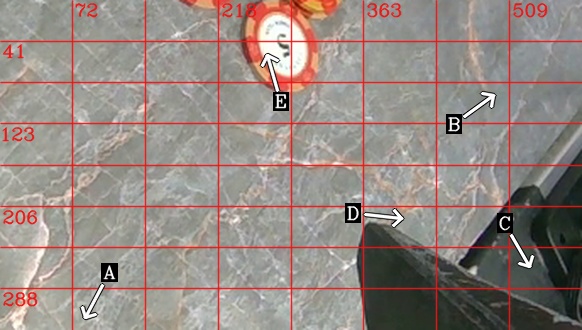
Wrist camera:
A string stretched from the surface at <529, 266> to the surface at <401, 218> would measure 10 centimeters.
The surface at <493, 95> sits 41 centimeters from the camera.
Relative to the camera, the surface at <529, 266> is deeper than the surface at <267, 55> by 10 centimeters.
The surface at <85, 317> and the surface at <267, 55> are 13 centimeters apart.
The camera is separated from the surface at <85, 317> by 23 centimeters.
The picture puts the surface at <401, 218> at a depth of 34 centimeters.
